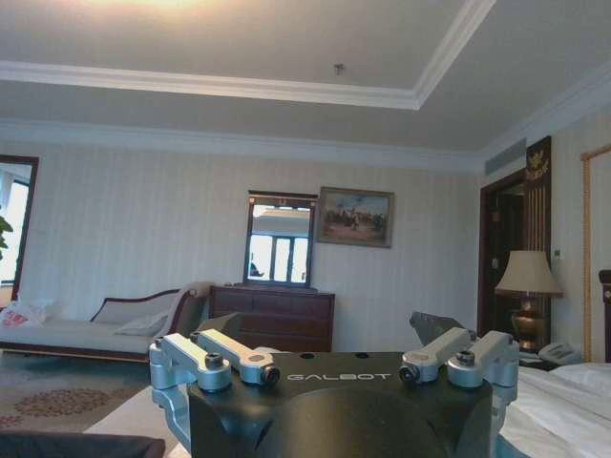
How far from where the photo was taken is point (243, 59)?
2.827 meters

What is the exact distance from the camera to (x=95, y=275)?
12.807ft

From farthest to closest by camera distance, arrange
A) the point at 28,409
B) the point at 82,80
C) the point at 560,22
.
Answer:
the point at 82,80 → the point at 28,409 → the point at 560,22

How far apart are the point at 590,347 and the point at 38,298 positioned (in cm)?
480.9

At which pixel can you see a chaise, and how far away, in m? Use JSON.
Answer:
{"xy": [105, 324], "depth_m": 3.626}

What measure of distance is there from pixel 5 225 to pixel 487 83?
490.8 cm

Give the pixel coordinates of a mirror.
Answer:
(281, 239)

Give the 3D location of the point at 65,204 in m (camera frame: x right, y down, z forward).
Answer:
(-2.572, -0.316, 3.978)

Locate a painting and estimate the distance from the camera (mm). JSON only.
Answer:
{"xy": [355, 217], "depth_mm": 4022}

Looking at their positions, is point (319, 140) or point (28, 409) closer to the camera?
point (28, 409)

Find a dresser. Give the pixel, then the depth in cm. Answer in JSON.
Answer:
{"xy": [271, 318], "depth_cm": 342.1}

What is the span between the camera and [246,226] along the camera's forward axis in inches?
156.95

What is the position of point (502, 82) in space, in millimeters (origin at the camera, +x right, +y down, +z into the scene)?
(1412, -1095, 2688)

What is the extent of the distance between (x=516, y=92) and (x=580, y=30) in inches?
28.17

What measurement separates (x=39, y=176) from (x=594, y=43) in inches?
194.11

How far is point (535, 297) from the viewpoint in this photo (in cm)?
268.3

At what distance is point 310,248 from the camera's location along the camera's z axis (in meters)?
3.957

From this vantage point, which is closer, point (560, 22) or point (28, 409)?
point (560, 22)

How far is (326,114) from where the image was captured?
3412 millimetres

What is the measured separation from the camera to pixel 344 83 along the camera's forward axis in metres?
3.081

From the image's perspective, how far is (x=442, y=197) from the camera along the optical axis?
4.069 m
